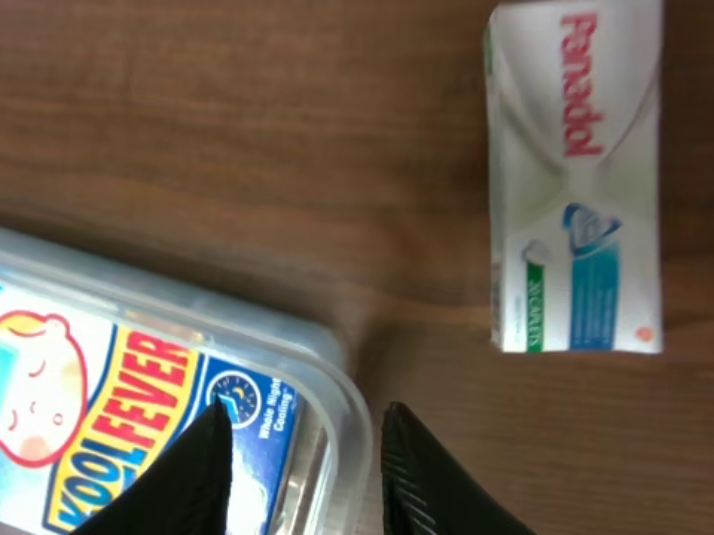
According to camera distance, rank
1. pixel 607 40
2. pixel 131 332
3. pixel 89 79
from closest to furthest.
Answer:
pixel 607 40 → pixel 131 332 → pixel 89 79

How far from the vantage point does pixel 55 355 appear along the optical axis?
19.0 centimetres

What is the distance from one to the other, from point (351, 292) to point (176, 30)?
0.459 ft

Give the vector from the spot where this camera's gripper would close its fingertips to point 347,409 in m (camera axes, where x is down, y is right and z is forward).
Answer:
(0.023, 0.006, 0.100)

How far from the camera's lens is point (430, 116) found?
0.657 ft

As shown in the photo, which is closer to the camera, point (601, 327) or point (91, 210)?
point (601, 327)

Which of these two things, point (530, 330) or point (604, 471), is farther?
point (604, 471)

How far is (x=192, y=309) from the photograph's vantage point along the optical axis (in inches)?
8.14

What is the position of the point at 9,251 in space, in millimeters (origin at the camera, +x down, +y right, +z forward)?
(-8, -167, 215)

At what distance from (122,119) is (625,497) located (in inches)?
10.36

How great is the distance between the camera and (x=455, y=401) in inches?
7.98

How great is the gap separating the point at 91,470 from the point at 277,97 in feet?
0.57

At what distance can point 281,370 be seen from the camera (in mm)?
177

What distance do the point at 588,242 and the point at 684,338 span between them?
0.216ft

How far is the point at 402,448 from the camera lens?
0.259 feet

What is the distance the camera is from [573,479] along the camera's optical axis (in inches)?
7.88

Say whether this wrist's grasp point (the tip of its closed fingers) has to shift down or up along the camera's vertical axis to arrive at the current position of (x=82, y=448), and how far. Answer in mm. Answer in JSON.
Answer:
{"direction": "down", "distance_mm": 40}

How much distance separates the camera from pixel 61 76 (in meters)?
0.21

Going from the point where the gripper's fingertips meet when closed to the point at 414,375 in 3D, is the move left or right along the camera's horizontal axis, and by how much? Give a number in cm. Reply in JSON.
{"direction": "right", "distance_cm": 3.3}

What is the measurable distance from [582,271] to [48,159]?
23.0 centimetres

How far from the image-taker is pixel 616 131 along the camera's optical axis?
16.6 centimetres

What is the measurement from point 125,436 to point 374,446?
10.2cm

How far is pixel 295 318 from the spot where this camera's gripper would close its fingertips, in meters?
0.11

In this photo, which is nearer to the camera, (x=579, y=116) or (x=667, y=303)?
(x=579, y=116)

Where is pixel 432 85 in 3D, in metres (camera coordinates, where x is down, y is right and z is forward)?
(-0.074, 0.030, 0.200)

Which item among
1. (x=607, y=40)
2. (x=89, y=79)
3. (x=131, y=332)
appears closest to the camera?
(x=607, y=40)

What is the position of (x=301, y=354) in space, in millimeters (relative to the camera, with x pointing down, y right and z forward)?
(35, -23, 195)
